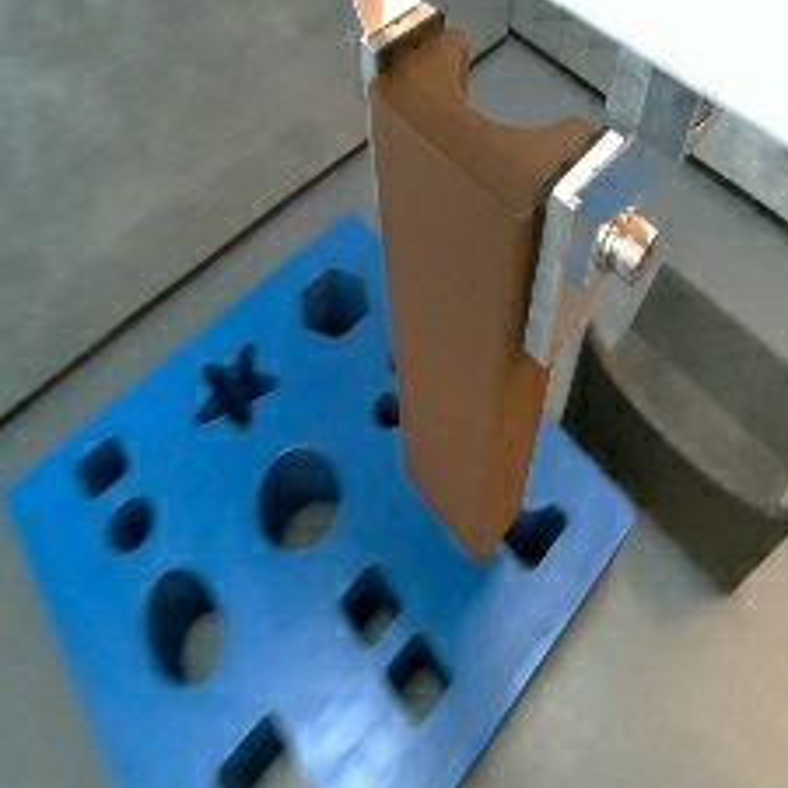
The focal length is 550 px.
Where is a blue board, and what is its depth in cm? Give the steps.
Location: (253, 488)
Opposite edges: (130, 389), (474, 757)
Span in pixels = √((474 − 130)² + (757 − 389)²) = 504 px
True span ≈ 22.8 cm
Distance = focal length × true span / span in pixels = 550 × 22.8 / 504 = 24.9 cm
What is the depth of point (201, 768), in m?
0.22
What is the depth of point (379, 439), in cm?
28.8
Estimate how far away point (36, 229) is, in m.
0.34
